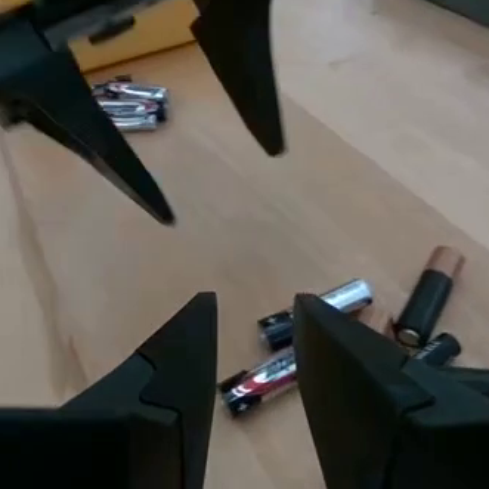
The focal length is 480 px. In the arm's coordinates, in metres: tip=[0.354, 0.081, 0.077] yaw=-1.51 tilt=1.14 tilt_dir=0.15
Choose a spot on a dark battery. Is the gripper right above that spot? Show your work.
Dark battery: at (414, 325)
Going straight down, the gripper lands at: (286, 447)
Gap right in the image ≈ 0.054 m
Gap up in the image ≈ 0.040 m
Image right, in the arm's axes = (cos(yaw), sin(yaw)) = (cos(-1.51), sin(-1.51)) = (0.061, -0.998)
Image up, in the arm's axes = (-sin(yaw), cos(yaw)) = (0.998, 0.061)
Move = gap right · image right + gap up · image up = 0.054 · (0.061, -0.998) + 0.040 · (0.998, 0.061) = (0.043, -0.051) m
Target = tip + move = (0.354, 0.081) + (0.043, -0.051) = (0.397, 0.030) m
Length of the move = √(0.043² + (-0.051)²) = 0.067 m
Lined up (within 0.02 m)? 0.067 ≥ 0.02, so no
